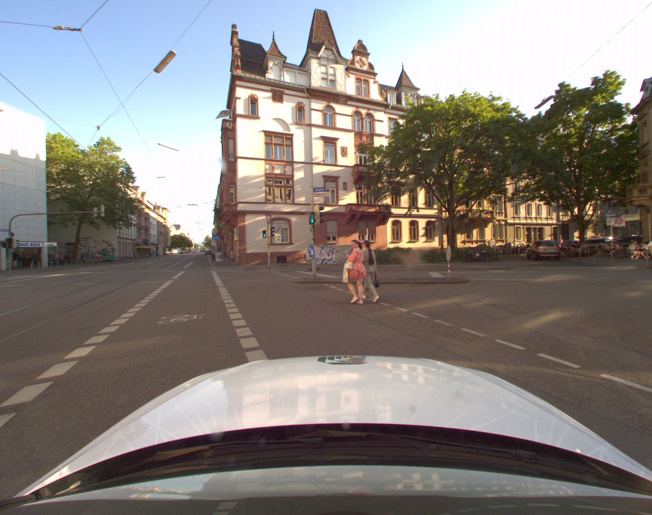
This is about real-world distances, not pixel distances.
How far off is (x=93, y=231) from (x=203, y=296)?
56241 millimetres

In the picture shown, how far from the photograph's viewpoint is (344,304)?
7998 millimetres

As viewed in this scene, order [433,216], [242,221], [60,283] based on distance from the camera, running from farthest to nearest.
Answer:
[433,216] > [242,221] > [60,283]

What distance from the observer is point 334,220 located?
98.8 ft

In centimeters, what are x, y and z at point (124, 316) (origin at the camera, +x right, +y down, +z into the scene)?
(-469, 133, 720)

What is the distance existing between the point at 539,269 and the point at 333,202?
19.1 meters

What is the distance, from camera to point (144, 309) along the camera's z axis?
7.79m

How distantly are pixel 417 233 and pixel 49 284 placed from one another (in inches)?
1226

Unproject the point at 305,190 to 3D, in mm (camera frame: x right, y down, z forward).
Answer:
(-1980, -6583, 28946)

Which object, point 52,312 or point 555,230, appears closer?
point 52,312

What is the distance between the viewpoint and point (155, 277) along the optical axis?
17.6 metres

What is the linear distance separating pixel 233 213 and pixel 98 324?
22.6m

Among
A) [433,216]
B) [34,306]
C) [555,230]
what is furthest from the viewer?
[555,230]

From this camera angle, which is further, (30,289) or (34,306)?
(30,289)

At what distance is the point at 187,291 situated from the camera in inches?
433

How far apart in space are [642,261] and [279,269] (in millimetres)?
24605

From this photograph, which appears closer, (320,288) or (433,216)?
(320,288)

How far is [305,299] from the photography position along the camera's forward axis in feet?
28.7

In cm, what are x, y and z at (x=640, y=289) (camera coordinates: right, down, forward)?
(985, 98, 891)

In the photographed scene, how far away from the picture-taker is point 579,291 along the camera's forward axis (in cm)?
881

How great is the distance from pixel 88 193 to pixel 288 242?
147ft

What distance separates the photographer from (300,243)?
28.9m

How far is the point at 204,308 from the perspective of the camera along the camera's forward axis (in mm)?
7828
